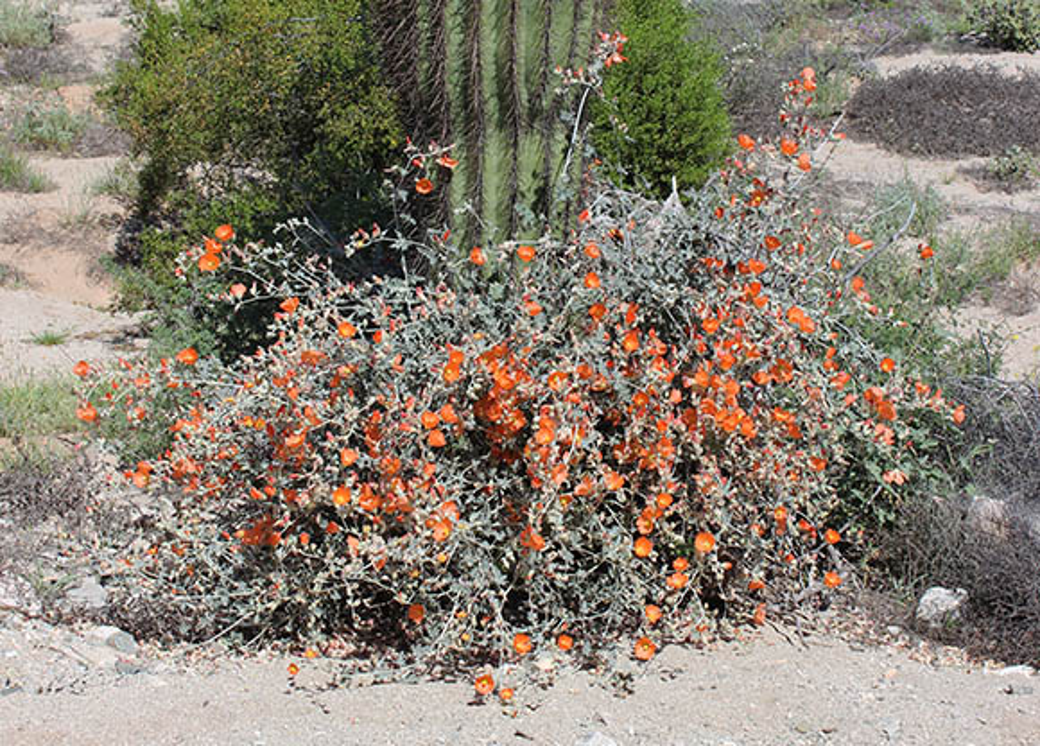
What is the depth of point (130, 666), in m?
2.973
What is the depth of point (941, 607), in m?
3.238
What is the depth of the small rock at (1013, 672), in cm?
301.0
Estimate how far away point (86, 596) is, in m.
3.391
